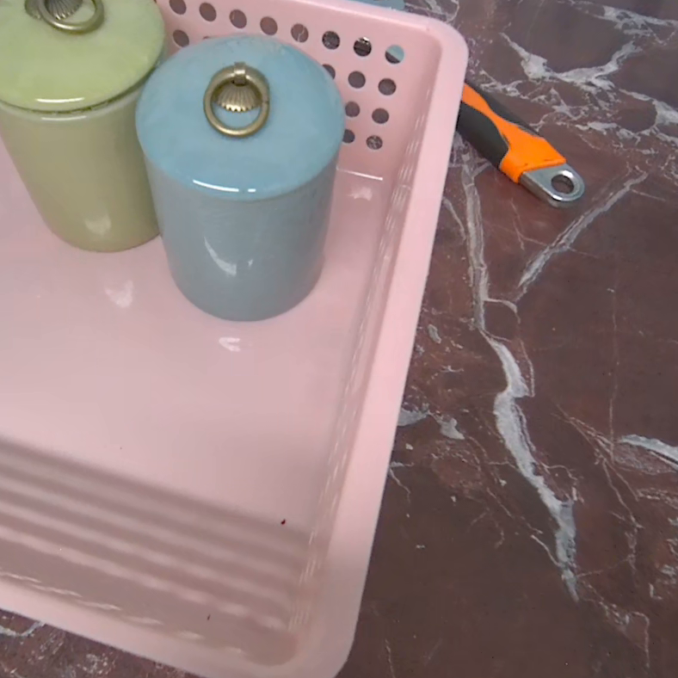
Measured horizontally, which side edge of the photo is a shorter distance from the green canister at pixel (68,33): right or left? left
After turning the image 90 degrees clockwise, is the green canister at pixel (68,33) below or above the blue canister at pixel (240,126)? above
